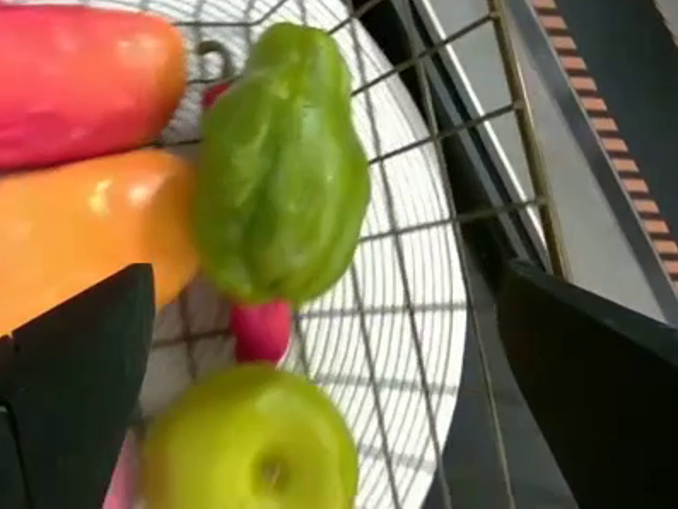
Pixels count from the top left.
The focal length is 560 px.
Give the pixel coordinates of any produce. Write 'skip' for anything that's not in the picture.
[280, 185]
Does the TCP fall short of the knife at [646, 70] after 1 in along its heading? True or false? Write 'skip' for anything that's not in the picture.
skip
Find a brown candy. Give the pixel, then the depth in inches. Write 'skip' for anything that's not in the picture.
skip
